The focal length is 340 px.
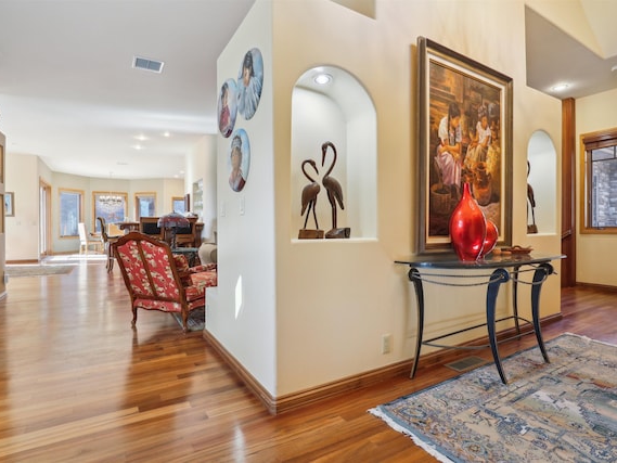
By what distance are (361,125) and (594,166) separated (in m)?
5.22

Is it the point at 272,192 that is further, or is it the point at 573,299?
the point at 573,299

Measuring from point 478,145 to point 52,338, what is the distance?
4.14 m

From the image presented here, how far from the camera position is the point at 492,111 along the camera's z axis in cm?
293

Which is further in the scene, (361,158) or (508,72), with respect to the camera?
(508,72)

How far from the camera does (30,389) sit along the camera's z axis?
2.12 meters

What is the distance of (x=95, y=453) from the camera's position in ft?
4.99

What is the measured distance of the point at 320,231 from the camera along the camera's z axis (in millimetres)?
2200

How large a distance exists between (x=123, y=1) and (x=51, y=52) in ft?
4.94

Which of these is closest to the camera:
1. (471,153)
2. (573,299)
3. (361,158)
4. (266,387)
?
(266,387)

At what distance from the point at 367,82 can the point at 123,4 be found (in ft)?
7.92

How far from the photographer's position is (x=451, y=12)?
8.80 ft

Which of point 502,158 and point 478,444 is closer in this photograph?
point 478,444

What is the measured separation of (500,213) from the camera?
3.03m

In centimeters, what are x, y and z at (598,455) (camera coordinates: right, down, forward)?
(128, 99, 150)

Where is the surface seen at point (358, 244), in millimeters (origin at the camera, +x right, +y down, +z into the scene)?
(316, 83, 2140)

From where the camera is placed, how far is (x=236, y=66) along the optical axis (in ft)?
7.79

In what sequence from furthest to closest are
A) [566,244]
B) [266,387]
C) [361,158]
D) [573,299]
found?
[566,244] → [573,299] → [361,158] → [266,387]

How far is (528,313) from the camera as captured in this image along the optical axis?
3.35 meters

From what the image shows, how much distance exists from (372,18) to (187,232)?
5809 millimetres

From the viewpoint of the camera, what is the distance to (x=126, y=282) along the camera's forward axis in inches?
140

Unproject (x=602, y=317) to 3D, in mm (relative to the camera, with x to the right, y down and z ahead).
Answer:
(3284, 957, 3784)

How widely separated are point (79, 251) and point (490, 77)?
13.5 meters
